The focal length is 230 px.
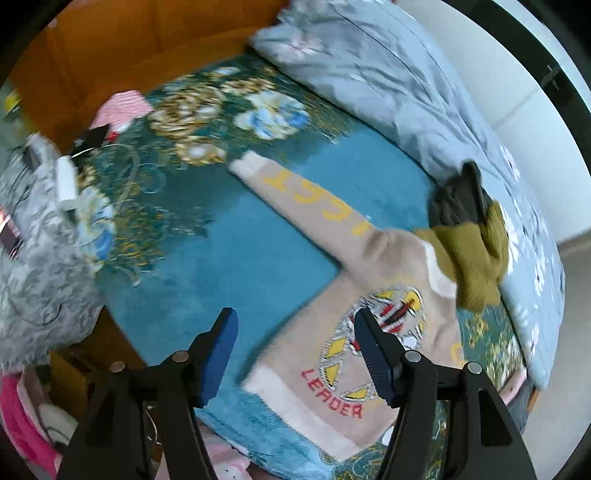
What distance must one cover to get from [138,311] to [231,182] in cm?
32.0

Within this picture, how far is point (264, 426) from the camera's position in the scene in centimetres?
32.0

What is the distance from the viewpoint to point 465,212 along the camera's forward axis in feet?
1.515

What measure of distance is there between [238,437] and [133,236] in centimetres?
43.6

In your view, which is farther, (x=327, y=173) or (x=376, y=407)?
(x=327, y=173)

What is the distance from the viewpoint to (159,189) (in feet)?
1.338

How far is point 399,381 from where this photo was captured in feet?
0.218

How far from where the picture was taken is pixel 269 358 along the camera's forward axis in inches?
13.56

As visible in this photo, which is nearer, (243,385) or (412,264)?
(243,385)

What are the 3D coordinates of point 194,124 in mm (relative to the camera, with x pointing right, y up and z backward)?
(-254, 324, -467)

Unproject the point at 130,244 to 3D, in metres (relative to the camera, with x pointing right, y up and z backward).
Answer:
(-0.326, 0.018, -0.365)

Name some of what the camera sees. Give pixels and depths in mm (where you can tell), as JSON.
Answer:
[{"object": "dark garment", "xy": [458, 199], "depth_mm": 474}, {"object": "olive garment", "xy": [469, 259], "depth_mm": 425}, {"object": "beige sweater", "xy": [355, 332]}, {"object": "grey-blue quilt", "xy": [369, 67], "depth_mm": 491}, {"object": "teal floral blanket", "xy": [229, 251], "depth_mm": 406}]

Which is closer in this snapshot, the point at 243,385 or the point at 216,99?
the point at 243,385

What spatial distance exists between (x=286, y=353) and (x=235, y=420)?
0.163m

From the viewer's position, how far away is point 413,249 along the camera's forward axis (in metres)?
0.415

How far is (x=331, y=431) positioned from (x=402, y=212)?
20.33 inches

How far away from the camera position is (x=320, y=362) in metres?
0.364

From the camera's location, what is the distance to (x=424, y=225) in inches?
20.41
